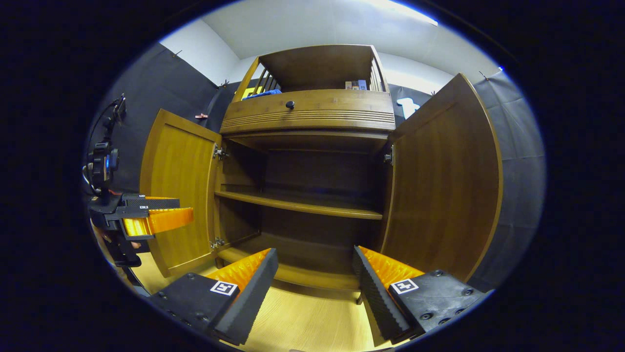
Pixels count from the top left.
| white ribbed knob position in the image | Not in frame. |
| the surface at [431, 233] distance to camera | 0.151 m. |
